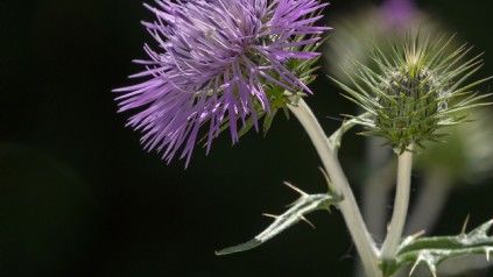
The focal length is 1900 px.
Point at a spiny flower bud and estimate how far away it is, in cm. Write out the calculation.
Pixel: (415, 91)
Opposite edges: (359, 108), (480, 65)
Span in the image = √((480 - 359)² + (108 - 65)²) = 128 px
Physical span ≈ 2.2 cm
Distance from the camera = focal length · physical span / span in the image = 1900 · 2.2 / 128 = 32.7 cm
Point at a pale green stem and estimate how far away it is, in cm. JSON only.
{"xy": [343, 192], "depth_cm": 30.9}
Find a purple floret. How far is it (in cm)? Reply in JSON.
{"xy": [227, 44], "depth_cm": 30.7}
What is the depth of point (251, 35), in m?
0.308
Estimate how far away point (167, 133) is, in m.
0.305
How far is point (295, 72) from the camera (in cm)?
31.2
